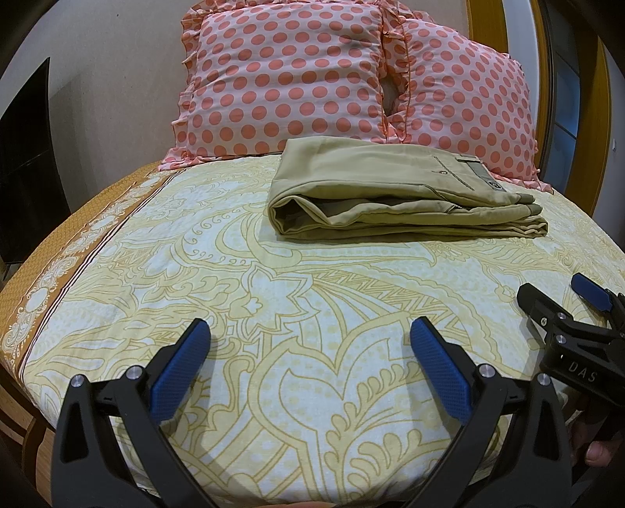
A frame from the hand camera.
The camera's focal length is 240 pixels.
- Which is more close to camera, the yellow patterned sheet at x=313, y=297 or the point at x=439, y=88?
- The yellow patterned sheet at x=313, y=297, it seems.
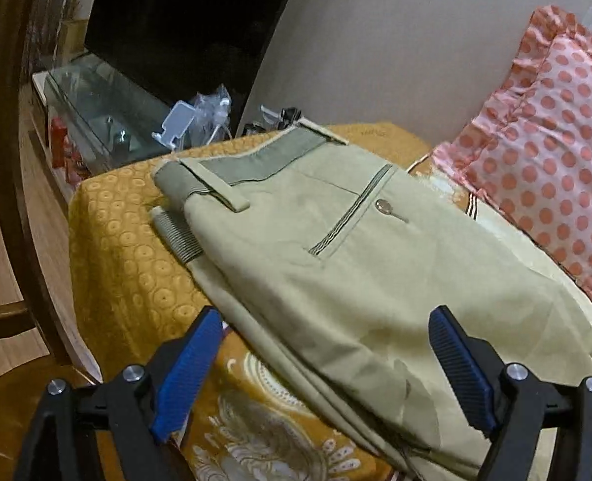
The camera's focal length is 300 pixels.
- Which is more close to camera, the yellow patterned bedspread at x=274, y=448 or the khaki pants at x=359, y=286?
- The yellow patterned bedspread, it seems.
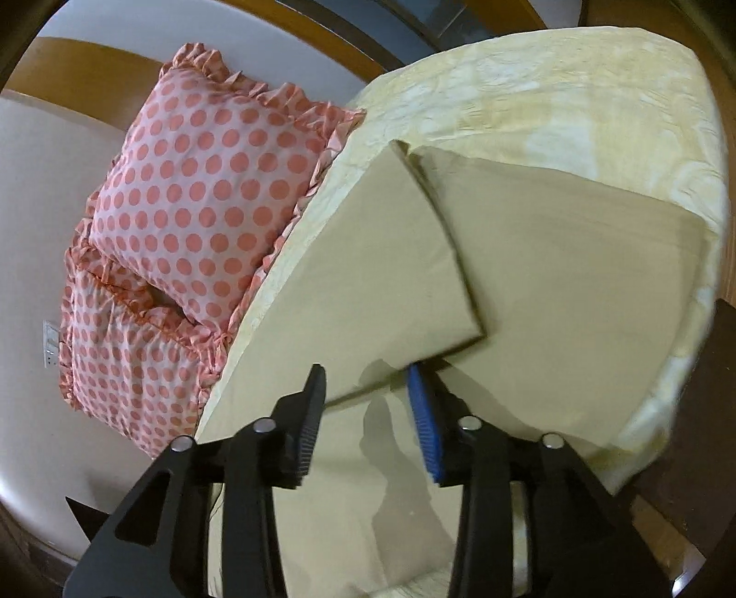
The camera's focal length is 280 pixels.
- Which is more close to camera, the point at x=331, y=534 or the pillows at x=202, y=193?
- The point at x=331, y=534, it seems.
